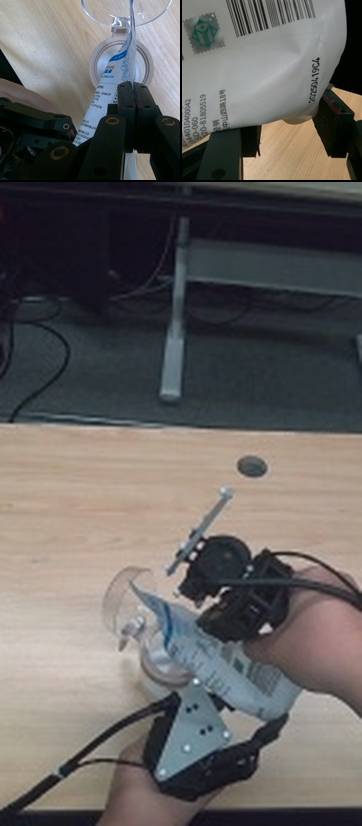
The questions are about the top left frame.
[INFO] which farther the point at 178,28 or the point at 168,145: the point at 178,28
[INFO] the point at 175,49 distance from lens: 27.4 cm
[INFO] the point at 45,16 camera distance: 29.6 cm
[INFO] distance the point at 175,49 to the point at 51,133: 25.2 cm
